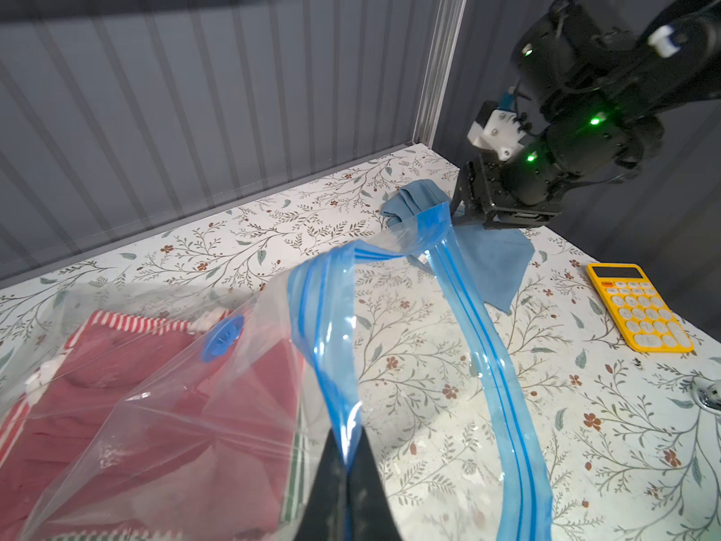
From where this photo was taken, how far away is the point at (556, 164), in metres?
Approximately 0.287 metres
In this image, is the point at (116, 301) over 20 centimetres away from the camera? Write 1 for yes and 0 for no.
1
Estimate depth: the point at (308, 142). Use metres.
Approximately 0.620 metres
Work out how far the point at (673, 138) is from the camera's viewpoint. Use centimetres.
Approximately 44.3 centimetres
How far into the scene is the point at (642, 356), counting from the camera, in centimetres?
Approximately 42.5 centimetres
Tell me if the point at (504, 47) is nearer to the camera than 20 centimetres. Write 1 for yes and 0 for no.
0
